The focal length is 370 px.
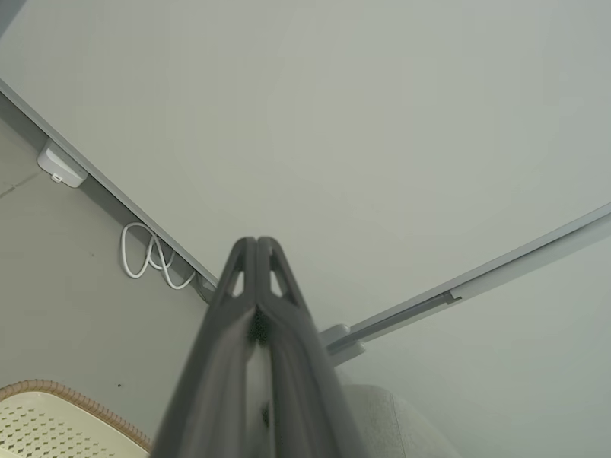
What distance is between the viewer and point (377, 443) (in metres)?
0.609

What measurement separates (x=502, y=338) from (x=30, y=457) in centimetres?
101.0

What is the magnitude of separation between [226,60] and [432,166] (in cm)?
42.7

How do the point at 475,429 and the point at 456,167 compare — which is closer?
the point at 456,167

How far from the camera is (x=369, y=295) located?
91.1 centimetres

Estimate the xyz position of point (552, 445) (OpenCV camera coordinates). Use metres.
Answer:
(0.796, 0.701, 1.260)

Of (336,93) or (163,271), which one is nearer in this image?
(336,93)

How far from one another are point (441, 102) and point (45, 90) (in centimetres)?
71.4

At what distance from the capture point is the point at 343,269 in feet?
2.838

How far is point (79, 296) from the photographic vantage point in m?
0.620

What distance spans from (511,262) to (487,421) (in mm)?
613

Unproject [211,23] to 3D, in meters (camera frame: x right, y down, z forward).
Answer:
(-0.153, -0.335, 0.584)

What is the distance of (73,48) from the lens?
23.26 inches

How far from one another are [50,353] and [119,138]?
397mm

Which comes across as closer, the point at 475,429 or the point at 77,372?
the point at 77,372

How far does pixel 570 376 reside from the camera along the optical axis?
1.070m

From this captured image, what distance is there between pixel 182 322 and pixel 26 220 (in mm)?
376

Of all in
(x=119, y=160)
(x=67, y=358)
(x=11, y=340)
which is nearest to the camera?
(x=11, y=340)

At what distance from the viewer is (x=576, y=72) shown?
25.49 inches

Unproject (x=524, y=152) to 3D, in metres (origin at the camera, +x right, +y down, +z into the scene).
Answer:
(0.405, -0.142, 0.723)

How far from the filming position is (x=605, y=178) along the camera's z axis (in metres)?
0.755

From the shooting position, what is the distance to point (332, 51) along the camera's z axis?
61.6cm

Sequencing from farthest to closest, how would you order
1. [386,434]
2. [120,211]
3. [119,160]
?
[120,211], [119,160], [386,434]
